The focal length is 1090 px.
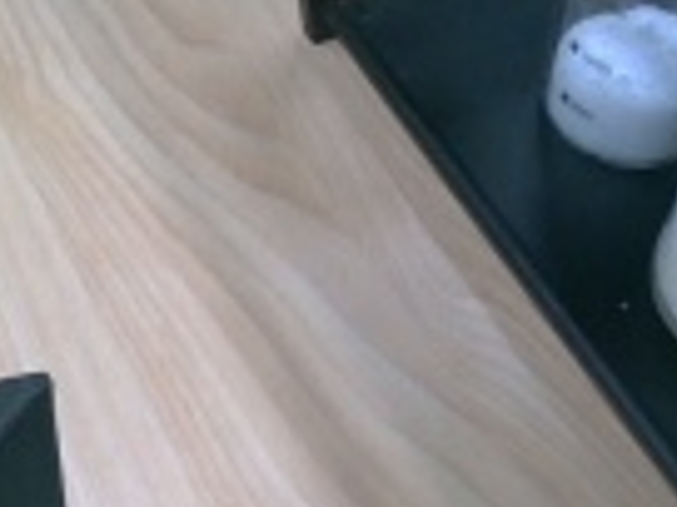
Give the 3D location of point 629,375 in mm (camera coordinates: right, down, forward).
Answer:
(86, 36, 309)

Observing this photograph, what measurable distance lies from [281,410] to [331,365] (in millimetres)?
21

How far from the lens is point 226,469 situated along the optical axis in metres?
0.314

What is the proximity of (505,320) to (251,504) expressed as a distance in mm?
99

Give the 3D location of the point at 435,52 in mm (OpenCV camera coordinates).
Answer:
(36, -73, 399)

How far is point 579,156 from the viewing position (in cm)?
36.4

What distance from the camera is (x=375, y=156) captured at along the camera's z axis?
1.275 ft

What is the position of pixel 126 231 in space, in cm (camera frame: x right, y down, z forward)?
(-6.9, -0.7, 37.3)

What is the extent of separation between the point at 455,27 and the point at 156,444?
0.624ft

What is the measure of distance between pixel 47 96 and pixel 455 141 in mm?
154

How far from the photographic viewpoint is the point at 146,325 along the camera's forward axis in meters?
0.348

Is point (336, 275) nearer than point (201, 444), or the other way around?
point (201, 444)

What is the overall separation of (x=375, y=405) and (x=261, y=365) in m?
0.038

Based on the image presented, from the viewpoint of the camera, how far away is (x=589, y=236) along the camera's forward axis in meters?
0.343

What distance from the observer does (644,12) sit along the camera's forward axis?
0.312 metres

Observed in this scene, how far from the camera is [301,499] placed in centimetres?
30.7

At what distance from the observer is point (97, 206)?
381 millimetres

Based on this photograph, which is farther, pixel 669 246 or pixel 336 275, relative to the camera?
pixel 336 275

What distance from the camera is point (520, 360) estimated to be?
1.086ft

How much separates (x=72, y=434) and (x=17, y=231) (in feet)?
0.276
